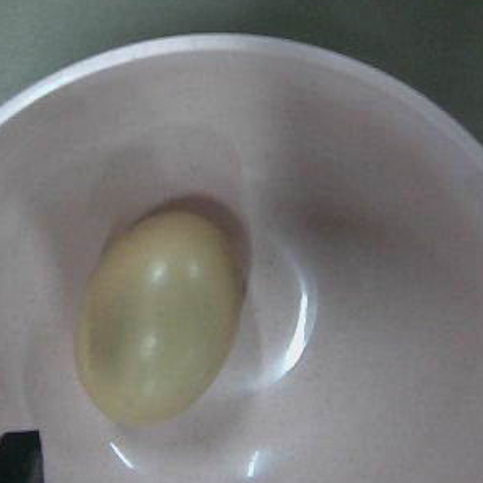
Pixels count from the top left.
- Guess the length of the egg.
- 5.7 cm.
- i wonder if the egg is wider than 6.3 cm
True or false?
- False.
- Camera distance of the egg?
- 19.4 cm.
